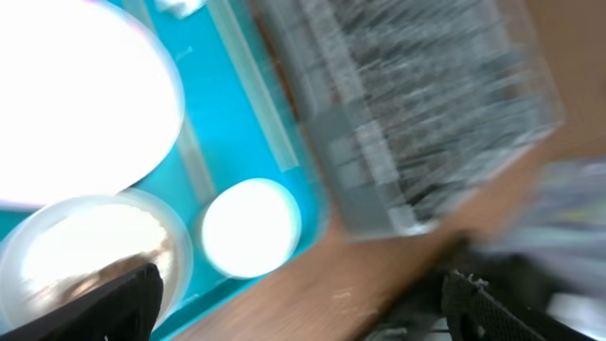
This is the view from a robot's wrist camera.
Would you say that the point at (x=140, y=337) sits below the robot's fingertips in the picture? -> Yes.
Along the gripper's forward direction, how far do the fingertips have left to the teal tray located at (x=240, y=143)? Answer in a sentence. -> Along the tool axis, the teal tray sits beyond the tool tip by 25.8 cm.
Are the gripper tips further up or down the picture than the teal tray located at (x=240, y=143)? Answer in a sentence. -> The gripper tips are further down in the picture.
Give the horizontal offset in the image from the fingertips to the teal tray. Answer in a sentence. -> The lateral move that lines the hand up with the teal tray is 7.1 cm left.
